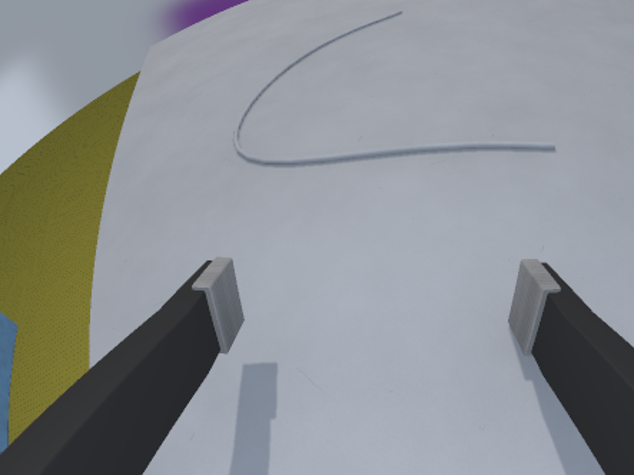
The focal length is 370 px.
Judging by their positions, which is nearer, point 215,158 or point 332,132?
point 332,132

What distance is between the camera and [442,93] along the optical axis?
0.211 m

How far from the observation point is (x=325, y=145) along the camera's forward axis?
0.206 m

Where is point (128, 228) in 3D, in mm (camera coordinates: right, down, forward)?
(-124, -6, 217)

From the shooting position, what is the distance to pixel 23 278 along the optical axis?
1754 mm

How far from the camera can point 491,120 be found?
0.181m

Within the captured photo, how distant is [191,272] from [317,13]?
1.309 ft

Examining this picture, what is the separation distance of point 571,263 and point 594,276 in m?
0.011

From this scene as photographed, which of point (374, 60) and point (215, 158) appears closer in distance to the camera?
point (215, 158)

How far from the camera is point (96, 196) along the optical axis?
199.5cm

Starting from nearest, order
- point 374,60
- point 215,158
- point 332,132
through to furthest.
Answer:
point 332,132, point 215,158, point 374,60

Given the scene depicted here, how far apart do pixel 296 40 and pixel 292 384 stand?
351 millimetres

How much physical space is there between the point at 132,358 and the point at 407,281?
9.9 cm

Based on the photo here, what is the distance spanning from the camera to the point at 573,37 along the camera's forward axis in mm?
229

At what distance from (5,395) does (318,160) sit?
6.389 feet

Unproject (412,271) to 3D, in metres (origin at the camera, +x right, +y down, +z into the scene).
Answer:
(0.037, 0.013, 0.136)

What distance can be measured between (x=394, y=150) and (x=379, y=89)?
0.255 feet

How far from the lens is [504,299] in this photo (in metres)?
0.116

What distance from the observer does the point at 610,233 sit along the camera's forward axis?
115mm

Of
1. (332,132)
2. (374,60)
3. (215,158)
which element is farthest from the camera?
(374,60)

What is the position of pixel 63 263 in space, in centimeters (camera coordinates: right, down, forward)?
(-138.8, 13.9, 166.4)

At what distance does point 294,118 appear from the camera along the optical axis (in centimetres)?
23.8
